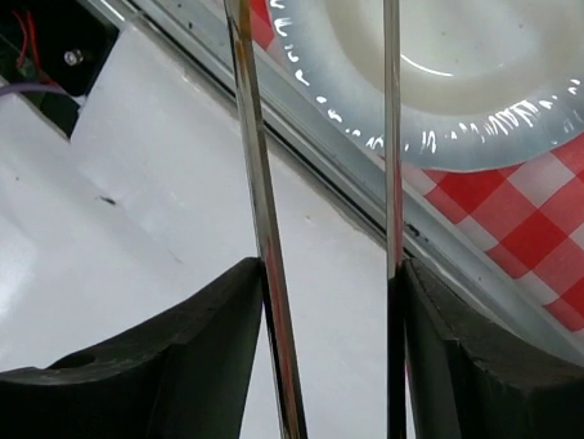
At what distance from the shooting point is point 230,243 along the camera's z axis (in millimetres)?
427

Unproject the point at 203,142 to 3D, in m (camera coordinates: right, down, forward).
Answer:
(-0.066, -0.059, 0.390)

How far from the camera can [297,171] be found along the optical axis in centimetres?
37.2

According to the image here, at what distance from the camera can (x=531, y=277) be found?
326mm

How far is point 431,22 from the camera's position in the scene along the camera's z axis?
283 millimetres

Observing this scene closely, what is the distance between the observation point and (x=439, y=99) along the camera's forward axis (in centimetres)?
28.8

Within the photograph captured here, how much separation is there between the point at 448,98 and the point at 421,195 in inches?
2.88

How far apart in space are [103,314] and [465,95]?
1.353 feet

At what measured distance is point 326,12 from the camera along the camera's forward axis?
0.932 ft

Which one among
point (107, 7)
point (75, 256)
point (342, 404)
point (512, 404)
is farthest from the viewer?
point (75, 256)

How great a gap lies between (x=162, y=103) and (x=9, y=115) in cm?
15.8

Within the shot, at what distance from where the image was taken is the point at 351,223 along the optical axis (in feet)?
1.220

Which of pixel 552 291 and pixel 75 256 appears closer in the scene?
pixel 552 291

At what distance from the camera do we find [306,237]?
1.291ft

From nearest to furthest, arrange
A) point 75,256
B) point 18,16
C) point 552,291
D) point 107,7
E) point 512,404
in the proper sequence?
point 512,404 < point 552,291 < point 107,7 < point 18,16 < point 75,256

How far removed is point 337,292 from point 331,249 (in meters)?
0.041

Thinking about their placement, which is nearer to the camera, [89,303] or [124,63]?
[124,63]

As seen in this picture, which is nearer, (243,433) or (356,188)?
(356,188)

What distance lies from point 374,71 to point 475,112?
6.3 cm

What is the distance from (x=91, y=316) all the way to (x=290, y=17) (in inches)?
15.11

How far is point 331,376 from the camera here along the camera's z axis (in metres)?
0.455

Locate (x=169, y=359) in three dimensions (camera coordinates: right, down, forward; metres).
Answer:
(-0.018, 0.021, 0.079)

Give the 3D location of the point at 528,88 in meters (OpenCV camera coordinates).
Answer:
(0.130, -0.072, 0.263)
